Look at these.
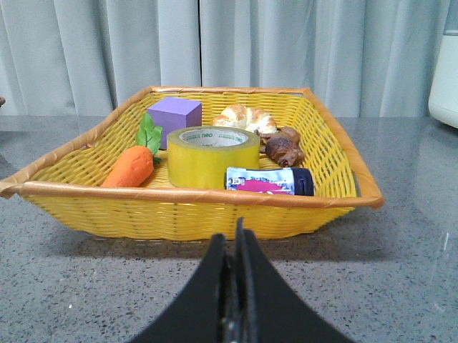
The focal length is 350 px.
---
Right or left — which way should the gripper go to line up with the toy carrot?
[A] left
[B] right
A

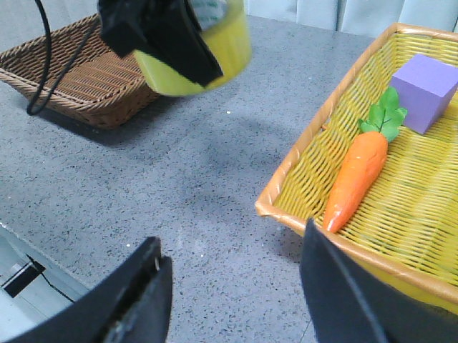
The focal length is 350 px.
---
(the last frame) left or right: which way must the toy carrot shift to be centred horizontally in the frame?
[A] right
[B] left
B

